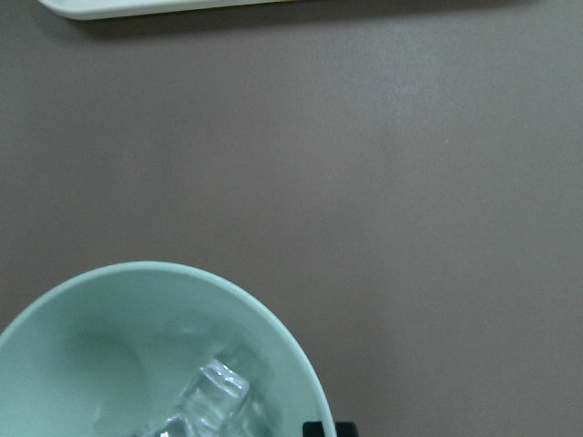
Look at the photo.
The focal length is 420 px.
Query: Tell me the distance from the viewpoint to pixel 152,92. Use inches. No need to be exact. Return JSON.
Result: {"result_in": 9}
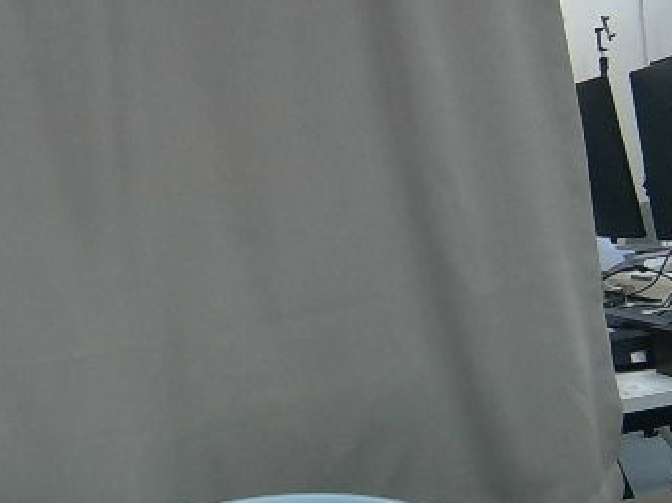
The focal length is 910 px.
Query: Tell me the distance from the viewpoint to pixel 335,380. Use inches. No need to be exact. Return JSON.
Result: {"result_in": 45}
